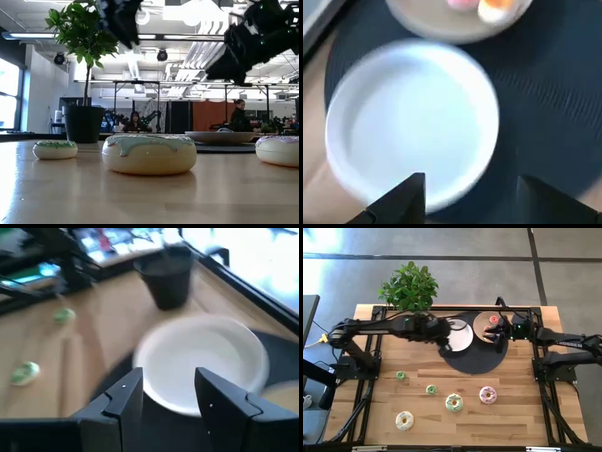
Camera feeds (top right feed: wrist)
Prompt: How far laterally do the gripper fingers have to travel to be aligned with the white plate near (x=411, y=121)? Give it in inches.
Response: 2.2 in left.

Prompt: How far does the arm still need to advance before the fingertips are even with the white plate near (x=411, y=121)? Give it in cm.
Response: ~23.9 cm.

